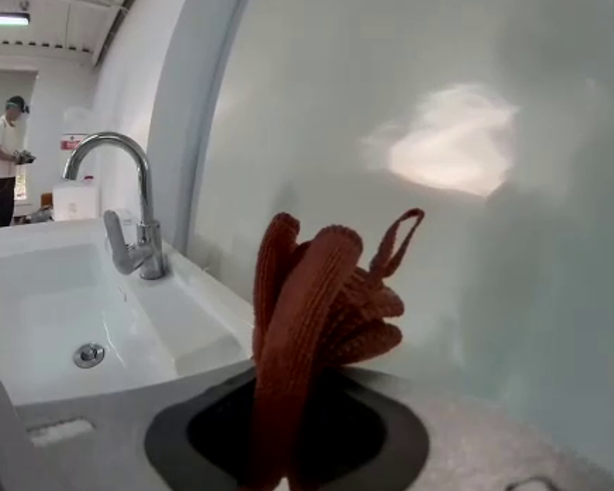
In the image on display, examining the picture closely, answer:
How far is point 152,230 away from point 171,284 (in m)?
0.108

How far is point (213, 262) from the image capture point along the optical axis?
583 mm

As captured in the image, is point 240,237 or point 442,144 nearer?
point 442,144

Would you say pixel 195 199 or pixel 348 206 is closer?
pixel 348 206

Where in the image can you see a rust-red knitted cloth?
(318, 298)

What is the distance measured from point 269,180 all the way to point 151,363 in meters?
0.427

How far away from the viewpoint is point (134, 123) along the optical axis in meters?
0.538

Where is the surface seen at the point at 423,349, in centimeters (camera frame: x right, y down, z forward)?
(19.2, 16.6, 30.5)

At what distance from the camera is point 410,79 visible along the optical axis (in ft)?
0.920

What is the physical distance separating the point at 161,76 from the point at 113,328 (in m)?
0.665

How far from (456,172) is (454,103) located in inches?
4.20

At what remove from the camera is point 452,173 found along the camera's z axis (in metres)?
0.271

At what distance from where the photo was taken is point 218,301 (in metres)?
0.297

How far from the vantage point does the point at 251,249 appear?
494 millimetres

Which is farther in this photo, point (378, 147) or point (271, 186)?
point (271, 186)

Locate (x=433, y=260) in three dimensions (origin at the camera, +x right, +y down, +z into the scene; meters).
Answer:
(0.188, 0.021, 0.296)

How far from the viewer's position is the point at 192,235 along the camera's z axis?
0.637 metres

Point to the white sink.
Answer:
(42, 283)

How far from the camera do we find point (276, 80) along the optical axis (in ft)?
1.359
